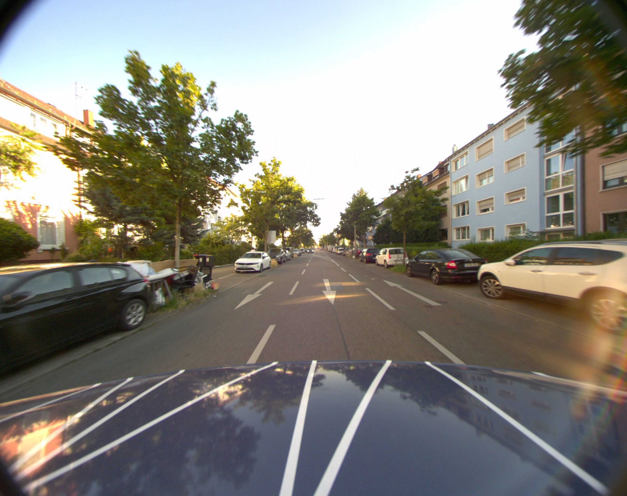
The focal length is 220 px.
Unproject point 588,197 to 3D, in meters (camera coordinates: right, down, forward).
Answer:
(16.71, -3.19, 13.42)

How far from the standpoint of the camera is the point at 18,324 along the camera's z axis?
286 centimetres

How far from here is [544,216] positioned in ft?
53.2

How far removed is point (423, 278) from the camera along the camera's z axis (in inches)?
395

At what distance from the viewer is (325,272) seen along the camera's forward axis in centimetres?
1496

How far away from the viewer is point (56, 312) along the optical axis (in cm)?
329

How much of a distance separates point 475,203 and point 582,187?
914 centimetres

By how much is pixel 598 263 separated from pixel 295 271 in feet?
46.7

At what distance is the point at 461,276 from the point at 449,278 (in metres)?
0.38

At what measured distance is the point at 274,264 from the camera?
789 inches

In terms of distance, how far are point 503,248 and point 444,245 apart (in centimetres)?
1756

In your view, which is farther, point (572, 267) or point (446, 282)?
point (446, 282)

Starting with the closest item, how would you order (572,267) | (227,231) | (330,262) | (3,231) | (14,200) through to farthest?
(572,267) → (3,231) → (14,200) → (330,262) → (227,231)

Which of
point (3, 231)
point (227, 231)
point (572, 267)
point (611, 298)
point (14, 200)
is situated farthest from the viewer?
point (227, 231)

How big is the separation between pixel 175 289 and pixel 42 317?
12.2ft

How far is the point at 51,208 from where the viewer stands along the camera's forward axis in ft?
44.0

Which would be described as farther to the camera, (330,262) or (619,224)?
(330,262)

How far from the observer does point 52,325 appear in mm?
3214

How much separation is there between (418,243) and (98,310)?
3010cm

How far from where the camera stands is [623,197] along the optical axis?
11.9 metres

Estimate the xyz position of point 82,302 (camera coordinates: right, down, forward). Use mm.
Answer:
(-3880, 862, 3679)

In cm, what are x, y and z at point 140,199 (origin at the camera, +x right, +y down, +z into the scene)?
(-484, -142, 614)

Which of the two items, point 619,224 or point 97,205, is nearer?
point 97,205
